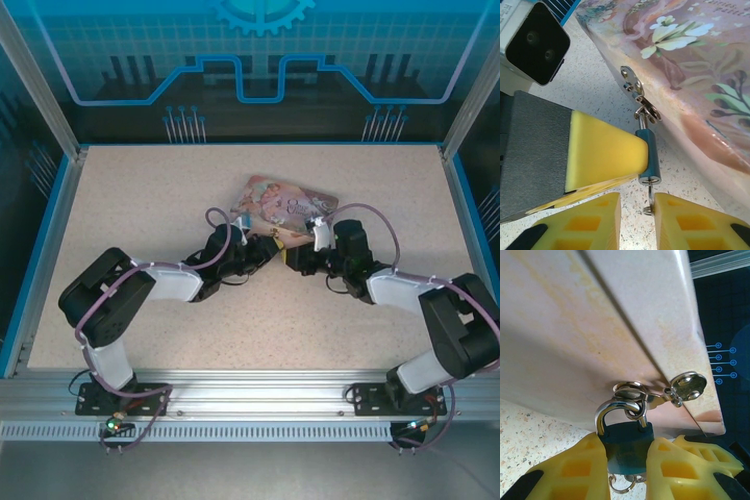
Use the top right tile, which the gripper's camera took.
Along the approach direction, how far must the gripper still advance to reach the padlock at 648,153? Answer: 15 millimeters
